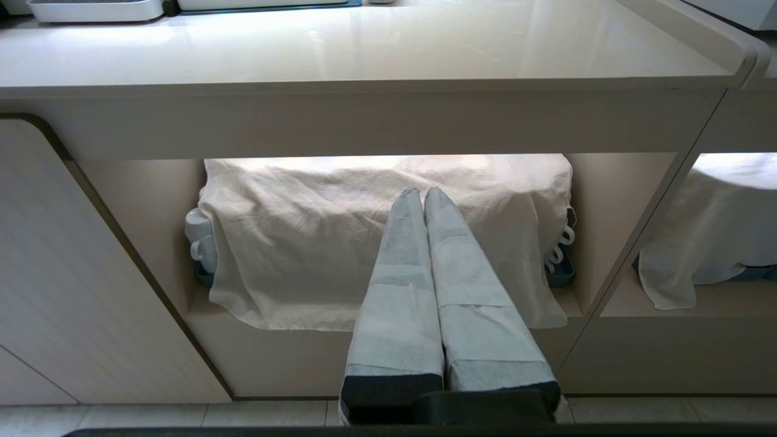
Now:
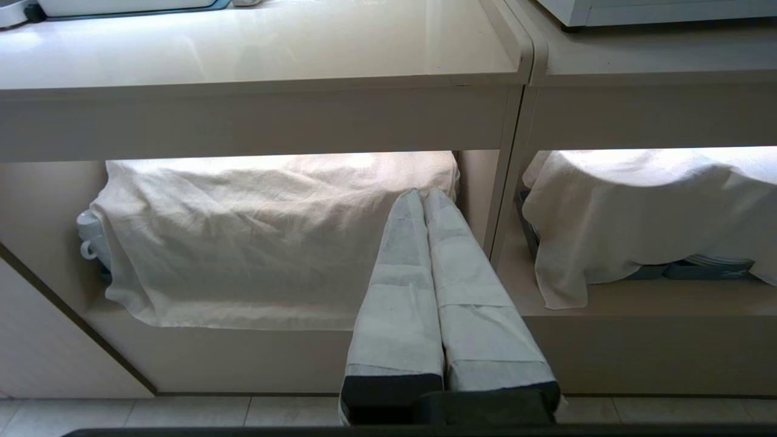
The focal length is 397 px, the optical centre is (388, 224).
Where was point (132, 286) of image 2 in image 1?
[234, 287]
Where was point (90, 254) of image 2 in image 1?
[198, 254]
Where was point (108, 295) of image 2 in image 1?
[211, 297]
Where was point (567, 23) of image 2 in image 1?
[755, 27]
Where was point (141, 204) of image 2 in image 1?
[249, 203]
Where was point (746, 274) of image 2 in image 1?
out of view
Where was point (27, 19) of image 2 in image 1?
[163, 13]
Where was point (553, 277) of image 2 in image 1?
[660, 278]
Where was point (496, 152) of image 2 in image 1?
[668, 154]
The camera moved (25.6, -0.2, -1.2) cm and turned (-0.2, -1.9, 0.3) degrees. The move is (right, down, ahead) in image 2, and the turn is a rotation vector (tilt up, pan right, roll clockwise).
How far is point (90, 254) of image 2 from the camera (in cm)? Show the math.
Same point in image 1: (198, 254)
Lens distortion: small
Corrected for the turn = (198, 254) rotated by (0.2, 1.9, -0.3) degrees = (214, 253)
Shift in x = 214 - 90 = 124 px
Pixels from centre = 214 - 388 = -174 px
Depth = (focal length * move right - pixels from centre * move ahead) / shift = (397 * 25.6 - (-174) * (-1.2)) / 124 = (10163.2 - 208.8) / 124 = 9954.4 / 124 = 80.3 cm
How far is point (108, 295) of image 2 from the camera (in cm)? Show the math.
Same point in image 1: (211, 297)
Lens distortion: small
Corrected for the turn = (211, 297) rotated by (0.2, 1.9, -0.3) degrees = (227, 295)
Shift in x = 227 - 108 = 119 px
Pixels from centre = 227 - 388 = -161 px
Depth = (focal length * move right - pixels from centre * move ahead) / shift = (397 * 25.6 - (-161) * (-1.2)) / 119 = (10163.2 - 193.2) / 119 = 9970 / 119 = 83.8 cm
